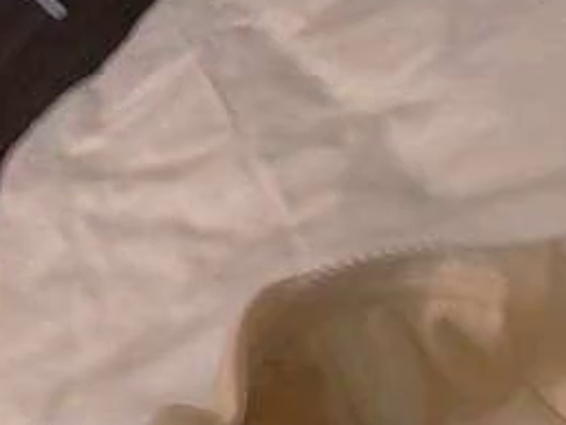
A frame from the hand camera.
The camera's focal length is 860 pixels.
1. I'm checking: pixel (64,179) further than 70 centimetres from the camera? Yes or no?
yes
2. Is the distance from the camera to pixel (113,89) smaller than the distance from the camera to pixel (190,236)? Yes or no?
no
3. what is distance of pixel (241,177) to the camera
Roughly 71.8 centimetres from the viewpoint.
